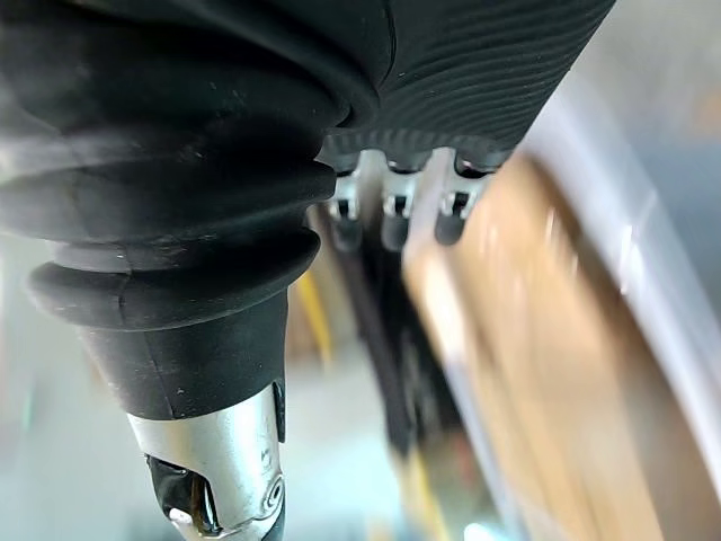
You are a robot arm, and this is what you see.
Of pixel [76, 70] and pixel [195, 370], the camera is farther from pixel [195, 370].
Pixel [195, 466] lies at roughly 7.6cm from the camera.
The camera is separated from pixel [489, 65] by 6.3cm.
